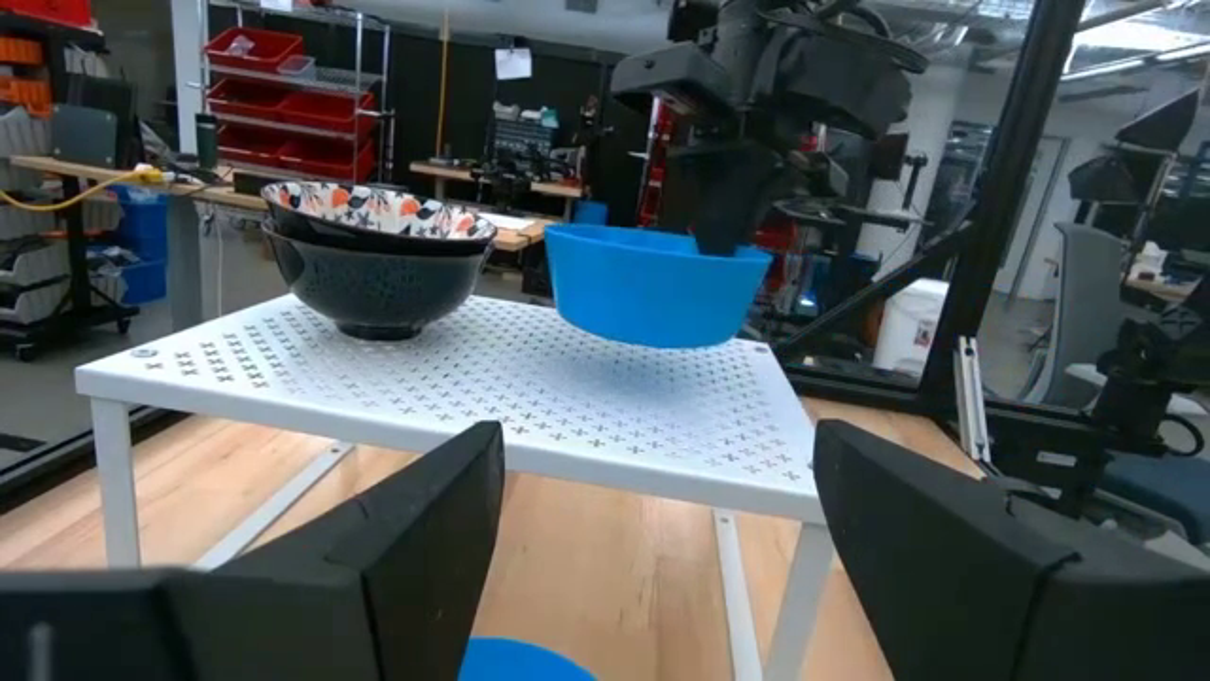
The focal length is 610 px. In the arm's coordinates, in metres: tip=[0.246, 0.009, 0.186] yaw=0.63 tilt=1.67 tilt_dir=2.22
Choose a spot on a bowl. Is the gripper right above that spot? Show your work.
Bowl: pixel (651, 284)
Spot straight below the gripper: below the image
Error right in the image: about 0.007 m
Error up in the image: about 0.177 m
Image right, in the arm's axes = (cos(yaw), sin(yaw)) = (cos(0.63), sin(0.63)) = (0.808, 0.589)
Image up, in the arm's axes = (-sin(yaw), cos(yaw)) = (-0.589, 0.808)
Move = error right * image right + error up * image up = 0.007 * (0.808, 0.589) + 0.177 * (-0.589, 0.808) = (-0.099, 0.147) m
Target = tip + move = (0.246, 0.009) + (-0.099, 0.147) = (0.147, 0.156) m
Distance to move = sqrt((-0.099)^2 + 0.147^2) = 0.177 m
Lined up (within 0.02 m)? 0.177 >= 0.02, so no
